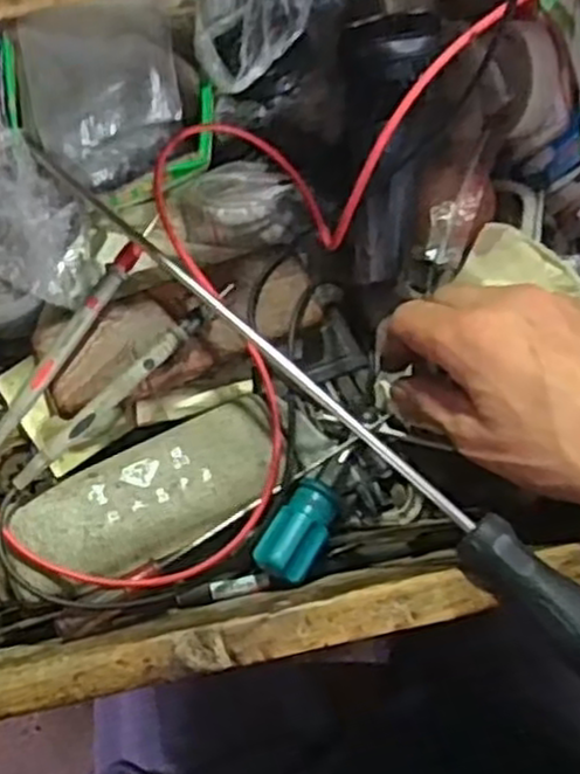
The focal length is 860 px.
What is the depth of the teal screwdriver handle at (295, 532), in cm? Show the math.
Edges: (326, 485), (270, 579)
Physical size ≈ 5.4 cm
Size in pixels = √((326 - 270)² + (579 - 485)²) = 109 px
Depth = focal length × physical size / size in pixels = 860 × 5.4 / 109 = 42.6 cm
